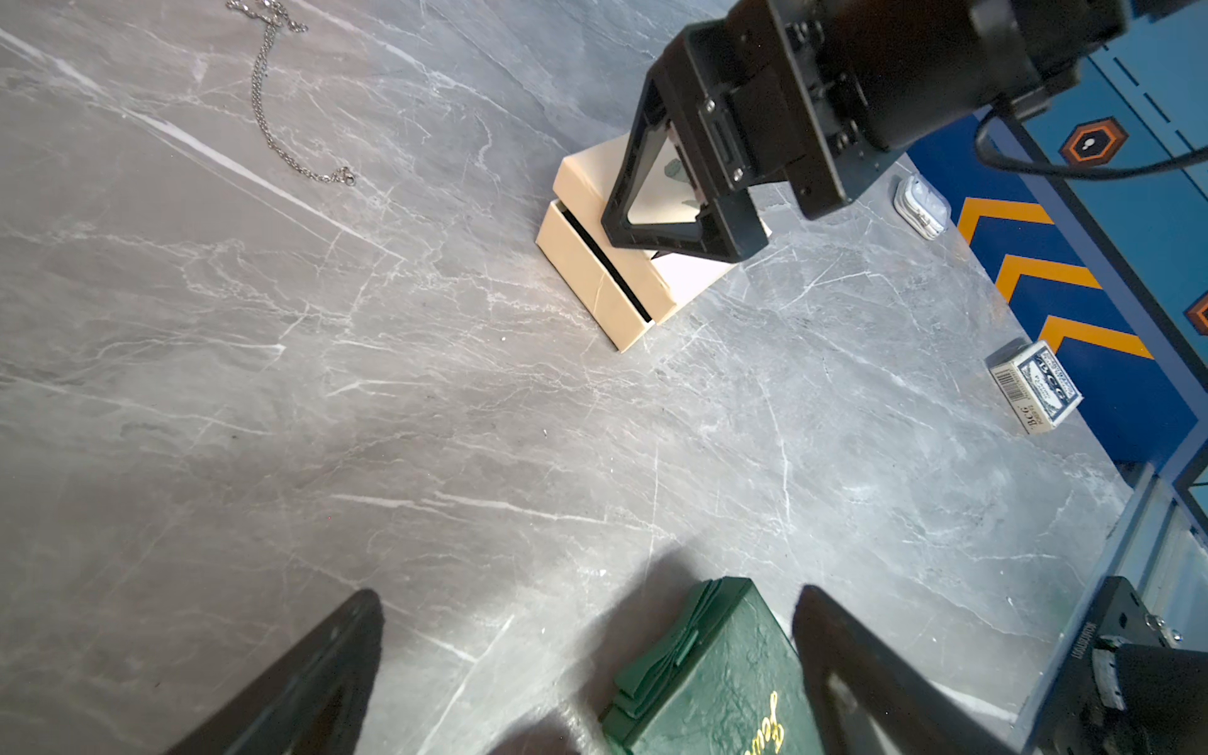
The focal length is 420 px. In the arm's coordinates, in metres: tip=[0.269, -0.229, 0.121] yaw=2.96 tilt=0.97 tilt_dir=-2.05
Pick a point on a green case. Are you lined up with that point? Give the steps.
Green case: at (712, 673)
Where the gripper would land, going straight down: (495, 596)
Error right in the picture ≈ 0.083 m
Error up in the picture ≈ -0.027 m
Picture right, in the arm's axes = (cos(yaw), sin(yaw)) = (cos(2.96), sin(2.96)) = (-0.984, 0.181)
Picture up, in the arm's axes = (-sin(yaw), cos(yaw)) = (-0.181, -0.984)
Move = error right × picture right + error up × picture up = 0.083 × (-0.984, 0.181) + (-0.027) × (-0.181, -0.984) = (-0.077, 0.042) m
Goal = tip + move = (0.269, -0.229) + (-0.077, 0.042) = (0.192, -0.187) m
Distance to move = √((-0.077)² + 0.042²) = 0.088 m
Lined up (within 0.02 m)? 0.088 ≥ 0.02, so no
